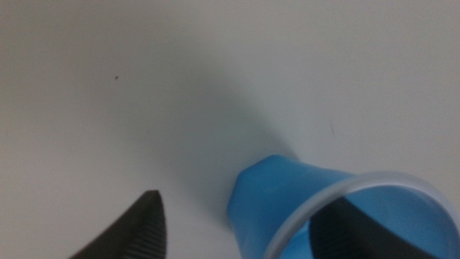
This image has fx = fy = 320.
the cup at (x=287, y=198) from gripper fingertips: 22 mm.
